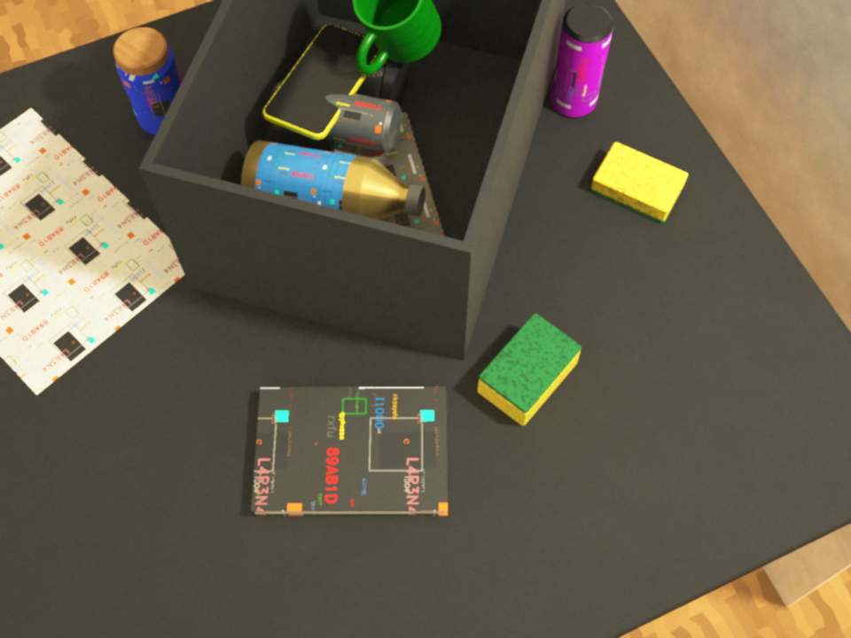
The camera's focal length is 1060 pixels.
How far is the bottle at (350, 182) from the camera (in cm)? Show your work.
True size ≈ 18.6 cm
Edges: (245, 156), (424, 201)
Size in pixels = √((424 − 245)² + (201 − 156)²) = 185 px
Depth = focal length × true size ÷ size in pixels = 1060 × 18.6 ÷ 185 = 106.6 cm
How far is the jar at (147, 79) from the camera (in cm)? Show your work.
True size ≈ 5.9 cm
Edges: (125, 89), (176, 68)
Size in pixels = √((176 − 125)² + (89 − 68)²) = 55 px
Depth = focal length × true size ÷ size in pixels = 1060 × 5.9 ÷ 55 = 113.7 cm
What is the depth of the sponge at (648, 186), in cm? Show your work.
True size ≈ 8.8 cm
Edges: (601, 165), (676, 199)
Size in pixels = √((676 − 601)² + (199 − 165)²) = 82 px
Depth = focal length × true size ÷ size in pixels = 1060 × 8.8 ÷ 82 = 113.8 cm
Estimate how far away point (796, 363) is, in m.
1.080
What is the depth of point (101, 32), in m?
2.280
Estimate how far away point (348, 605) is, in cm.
97.5
